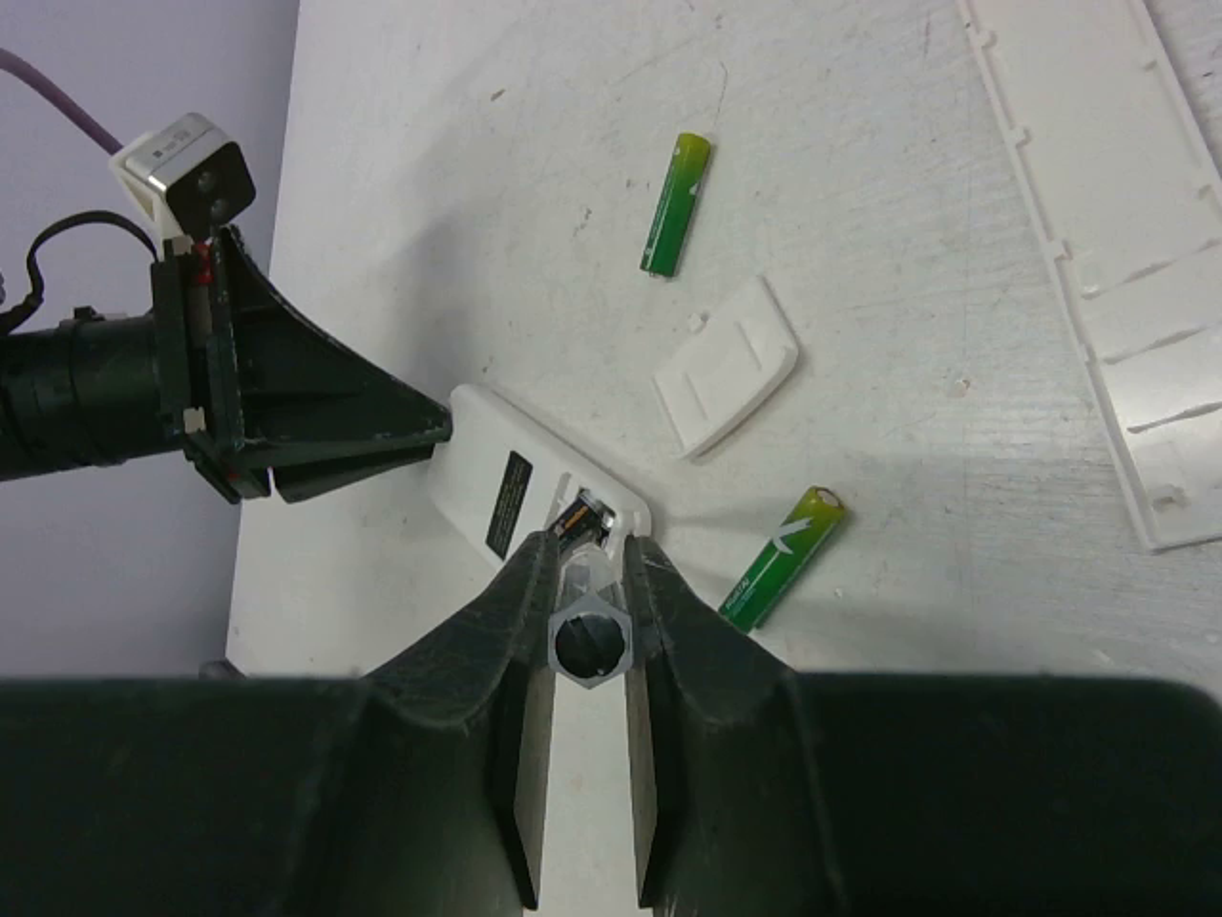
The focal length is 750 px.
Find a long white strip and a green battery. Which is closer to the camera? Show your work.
Long white strip: at (1117, 172), depth ≈ 13.9 cm
Green battery: at (690, 161), depth ≈ 22.6 cm
Depths: 13.9 < 22.6
Closer: long white strip
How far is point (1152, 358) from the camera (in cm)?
13.1
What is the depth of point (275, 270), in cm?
64.3
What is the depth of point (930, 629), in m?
0.159
